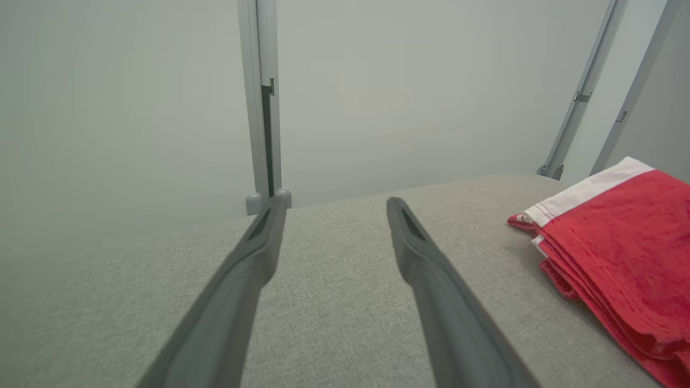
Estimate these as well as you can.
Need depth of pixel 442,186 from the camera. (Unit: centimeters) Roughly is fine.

Looks like 47 cm.

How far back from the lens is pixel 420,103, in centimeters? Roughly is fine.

Maybe 69 cm.

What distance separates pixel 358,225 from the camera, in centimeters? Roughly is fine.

33 cm or so.

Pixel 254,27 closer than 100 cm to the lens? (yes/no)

Yes.

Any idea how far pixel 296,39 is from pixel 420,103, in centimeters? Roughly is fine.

35 cm

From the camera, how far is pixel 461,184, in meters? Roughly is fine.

I'd estimate 0.49 m.

